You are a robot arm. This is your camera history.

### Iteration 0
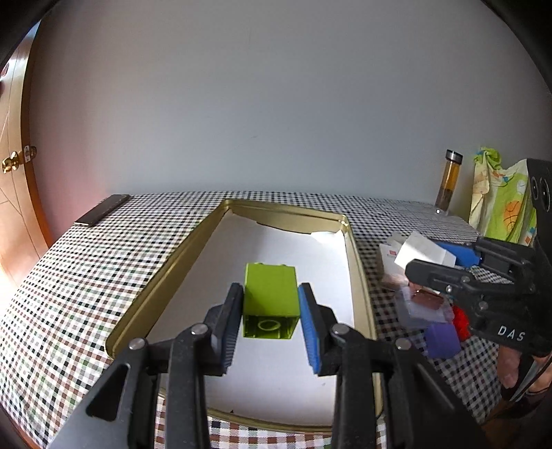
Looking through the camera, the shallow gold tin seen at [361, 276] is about 7.6 in away.
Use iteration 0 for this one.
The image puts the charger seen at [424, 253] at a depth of 4.8 in.
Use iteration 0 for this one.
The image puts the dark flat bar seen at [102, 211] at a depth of 14.4 in.

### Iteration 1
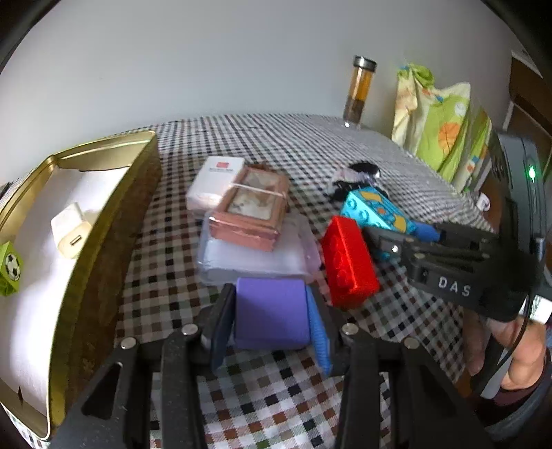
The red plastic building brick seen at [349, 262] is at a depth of 4.8 in.
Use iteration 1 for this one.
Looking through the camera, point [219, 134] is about 12.6 in away.
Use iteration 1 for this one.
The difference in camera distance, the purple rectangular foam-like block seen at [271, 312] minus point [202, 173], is -3.1 in.

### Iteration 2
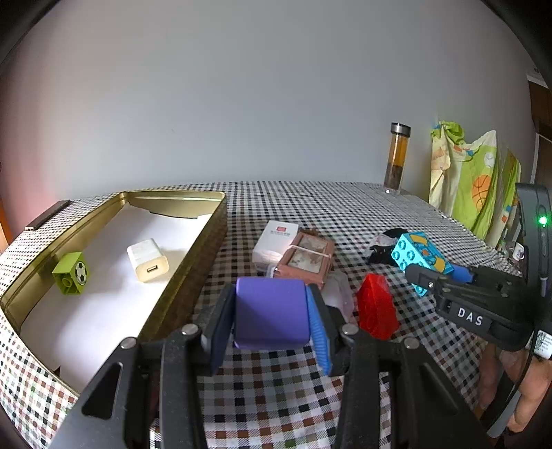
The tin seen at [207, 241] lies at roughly 7.9 in from the camera.
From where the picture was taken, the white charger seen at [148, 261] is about 7.2 in away.
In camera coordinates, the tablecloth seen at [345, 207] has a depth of 15.9 in.

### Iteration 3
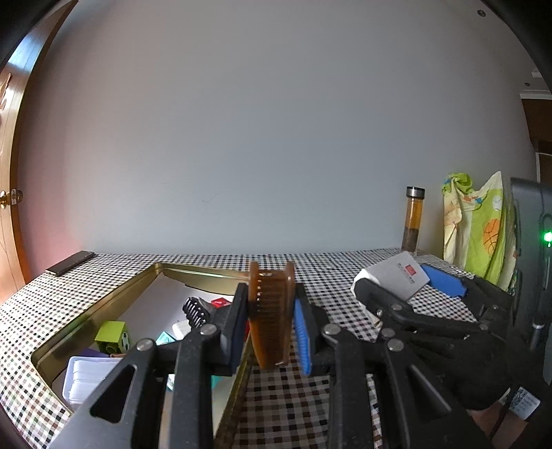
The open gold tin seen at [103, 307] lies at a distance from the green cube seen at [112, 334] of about 2.3 in.
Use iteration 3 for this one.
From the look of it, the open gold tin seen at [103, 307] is 7.6 in from the camera.
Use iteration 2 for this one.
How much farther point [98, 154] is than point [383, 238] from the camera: 5.8 in.
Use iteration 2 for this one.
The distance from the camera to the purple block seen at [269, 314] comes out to 4.0 in.
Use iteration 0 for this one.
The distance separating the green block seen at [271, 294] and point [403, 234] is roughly 14.9 in.
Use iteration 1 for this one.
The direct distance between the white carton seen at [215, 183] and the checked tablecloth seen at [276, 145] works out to 6.8 in.
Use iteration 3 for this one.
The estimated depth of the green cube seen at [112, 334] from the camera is 6.2 in.
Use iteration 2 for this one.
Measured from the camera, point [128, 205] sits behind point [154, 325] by 7.5 in.
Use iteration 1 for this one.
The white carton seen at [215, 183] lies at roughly 6.8 in from the camera.
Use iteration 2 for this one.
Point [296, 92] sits 17.0 in from the camera.
